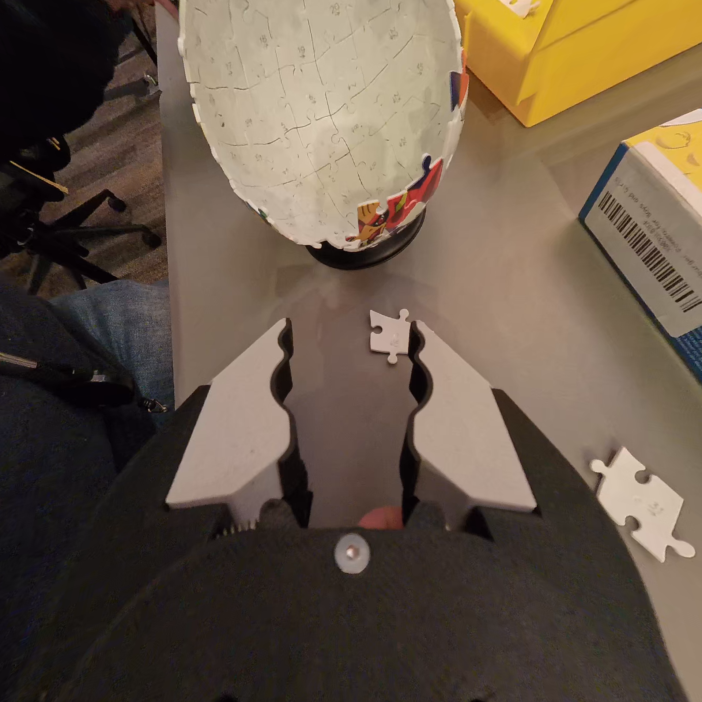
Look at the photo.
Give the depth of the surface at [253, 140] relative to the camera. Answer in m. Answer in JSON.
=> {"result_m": 0.161}
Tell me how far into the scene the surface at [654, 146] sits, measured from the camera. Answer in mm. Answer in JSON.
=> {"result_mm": 124}
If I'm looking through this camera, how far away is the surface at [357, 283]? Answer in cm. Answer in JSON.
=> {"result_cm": 19.8}
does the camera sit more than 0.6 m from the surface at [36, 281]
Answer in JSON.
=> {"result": true}
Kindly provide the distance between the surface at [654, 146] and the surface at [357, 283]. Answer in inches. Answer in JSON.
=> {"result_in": 5.9}
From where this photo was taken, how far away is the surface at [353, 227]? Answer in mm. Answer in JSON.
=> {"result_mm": 161}
